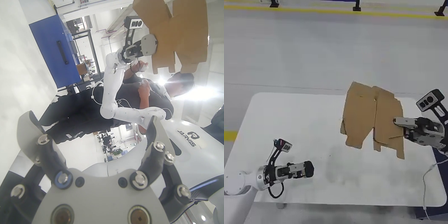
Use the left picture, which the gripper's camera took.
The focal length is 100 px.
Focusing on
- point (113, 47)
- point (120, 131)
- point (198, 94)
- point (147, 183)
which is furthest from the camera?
point (113, 47)

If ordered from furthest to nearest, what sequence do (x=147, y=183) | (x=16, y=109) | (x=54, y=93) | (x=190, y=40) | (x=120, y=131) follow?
(x=120, y=131) > (x=54, y=93) > (x=16, y=109) > (x=190, y=40) > (x=147, y=183)

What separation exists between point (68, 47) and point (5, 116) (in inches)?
22.96

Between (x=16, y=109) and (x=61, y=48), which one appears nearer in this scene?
(x=16, y=109)

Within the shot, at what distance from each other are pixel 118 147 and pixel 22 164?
6066 millimetres

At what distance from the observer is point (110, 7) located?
4465 millimetres

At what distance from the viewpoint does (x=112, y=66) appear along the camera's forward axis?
50.4 centimetres

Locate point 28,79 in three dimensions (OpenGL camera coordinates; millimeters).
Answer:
(-310, 124, -342)

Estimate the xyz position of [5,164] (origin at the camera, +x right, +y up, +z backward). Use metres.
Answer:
(-0.219, -0.109, -0.175)

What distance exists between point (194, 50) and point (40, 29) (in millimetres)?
754

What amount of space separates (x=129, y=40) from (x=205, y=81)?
200.99 inches

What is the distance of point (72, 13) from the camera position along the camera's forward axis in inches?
169.34

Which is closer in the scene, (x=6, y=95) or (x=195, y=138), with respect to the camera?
(x=6, y=95)

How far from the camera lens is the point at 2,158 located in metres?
0.17

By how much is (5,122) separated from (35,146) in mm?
232

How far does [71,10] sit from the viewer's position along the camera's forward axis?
4225mm

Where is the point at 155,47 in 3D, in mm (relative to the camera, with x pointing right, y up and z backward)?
(129, 190, -303)

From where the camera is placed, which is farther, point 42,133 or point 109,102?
point 109,102

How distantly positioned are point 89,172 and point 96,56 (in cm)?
182.6

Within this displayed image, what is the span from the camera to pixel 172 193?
0.07m

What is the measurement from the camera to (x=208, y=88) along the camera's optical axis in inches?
154.79

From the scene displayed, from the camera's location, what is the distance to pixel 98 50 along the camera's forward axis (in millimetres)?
6640

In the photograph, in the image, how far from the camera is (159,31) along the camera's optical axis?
0.895 ft
